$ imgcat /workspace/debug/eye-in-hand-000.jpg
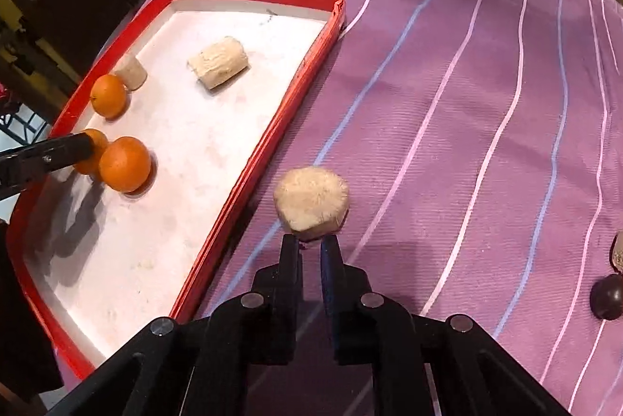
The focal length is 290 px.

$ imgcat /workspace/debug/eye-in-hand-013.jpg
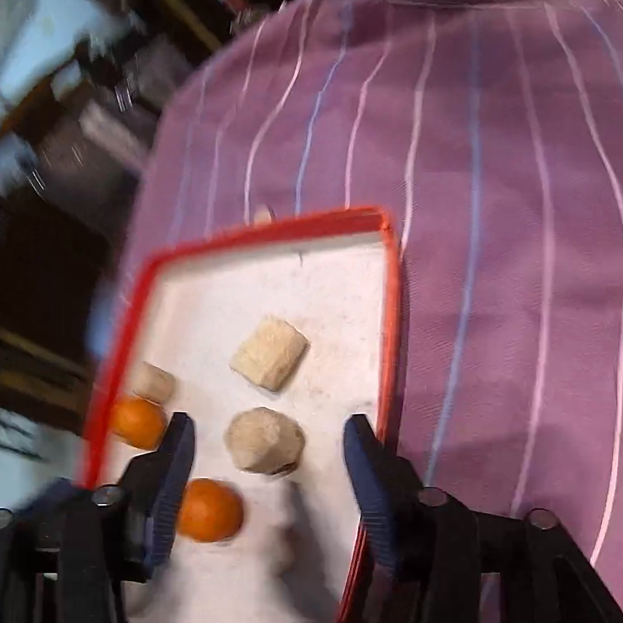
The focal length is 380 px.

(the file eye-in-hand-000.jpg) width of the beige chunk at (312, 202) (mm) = 32
